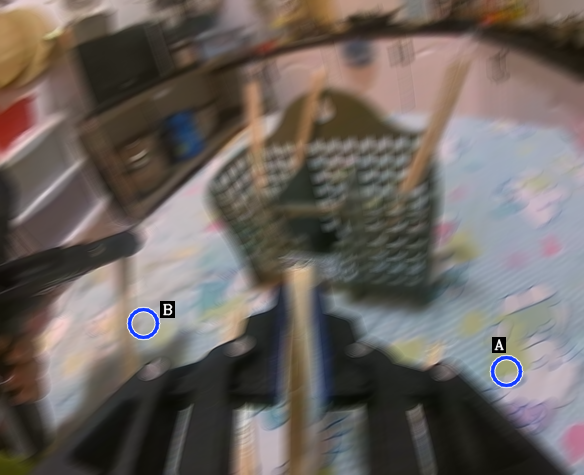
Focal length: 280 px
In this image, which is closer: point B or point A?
Point A

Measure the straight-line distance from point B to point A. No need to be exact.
14 inches

